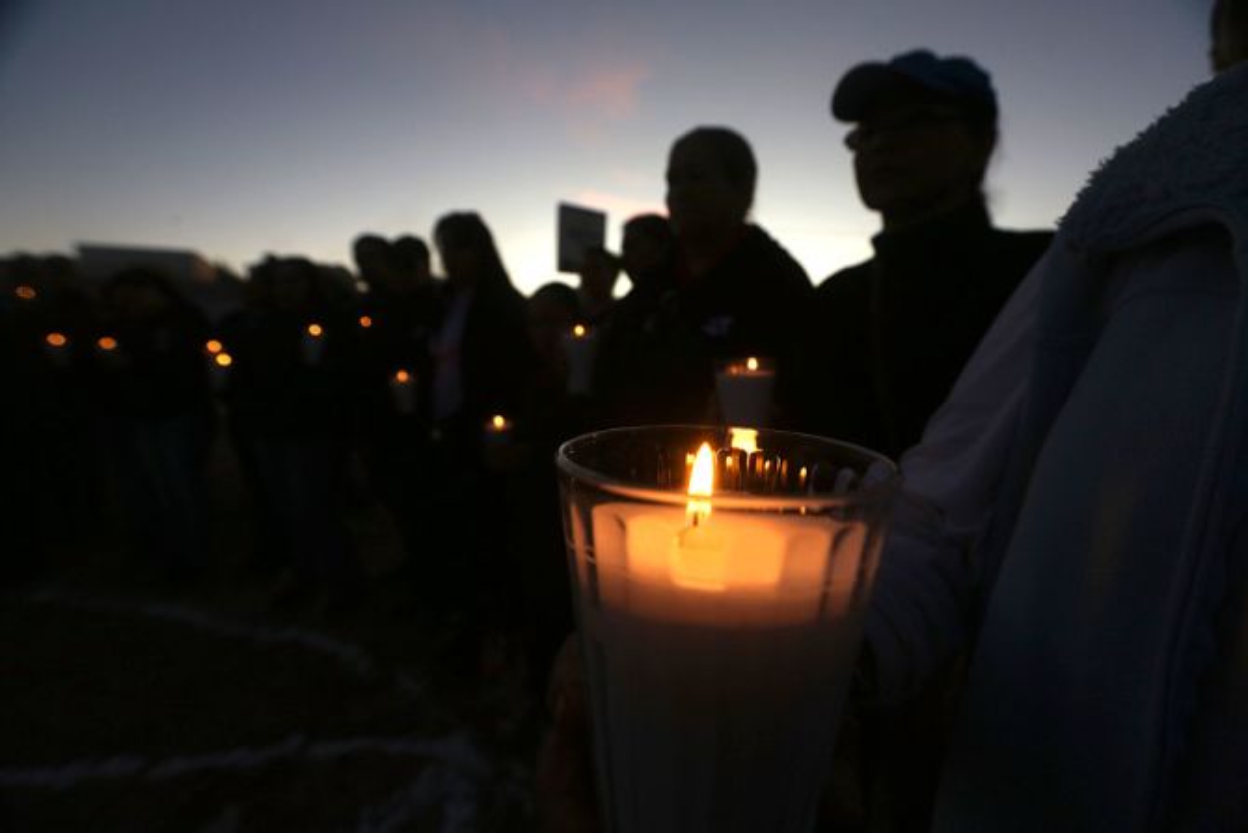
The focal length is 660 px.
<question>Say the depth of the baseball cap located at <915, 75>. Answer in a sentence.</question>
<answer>Its depth is about 109.4 cm.</answer>
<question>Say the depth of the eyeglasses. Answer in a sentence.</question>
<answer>Its depth is about 113.0 cm.</answer>
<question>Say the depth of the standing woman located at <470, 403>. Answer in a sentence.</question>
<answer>Its depth is about 213.1 cm.</answer>
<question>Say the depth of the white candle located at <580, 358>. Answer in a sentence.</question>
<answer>Its depth is about 174.5 cm.</answer>
